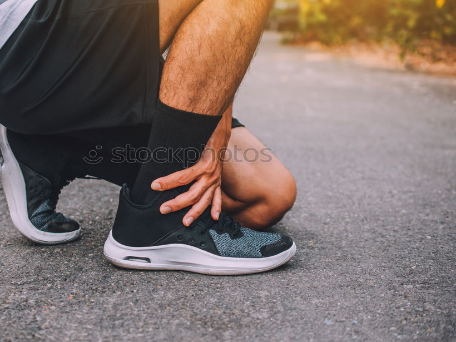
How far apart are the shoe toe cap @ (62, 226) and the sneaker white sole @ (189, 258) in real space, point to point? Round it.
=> Around 23 cm, point to point.
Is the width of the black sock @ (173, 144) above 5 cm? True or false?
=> true
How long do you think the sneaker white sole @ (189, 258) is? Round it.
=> It measures roughly 28 cm.
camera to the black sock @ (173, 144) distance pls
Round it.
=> The camera is 111 cm from the black sock @ (173, 144).
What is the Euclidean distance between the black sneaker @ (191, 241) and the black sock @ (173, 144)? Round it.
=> My estimate is 15 cm.
